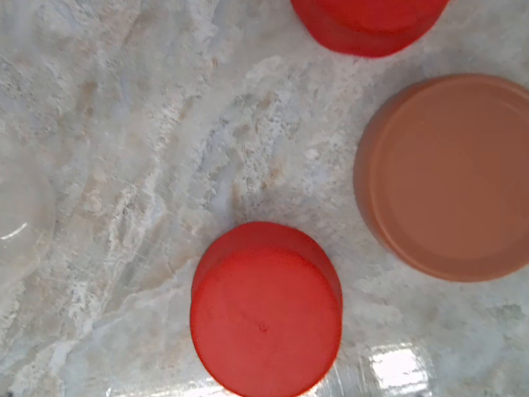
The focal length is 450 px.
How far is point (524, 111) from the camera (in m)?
0.179
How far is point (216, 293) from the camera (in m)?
0.183
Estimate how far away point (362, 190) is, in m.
0.195
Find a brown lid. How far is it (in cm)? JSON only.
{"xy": [463, 177], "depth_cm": 18.4}
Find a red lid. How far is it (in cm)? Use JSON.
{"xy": [265, 315], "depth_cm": 17.9}
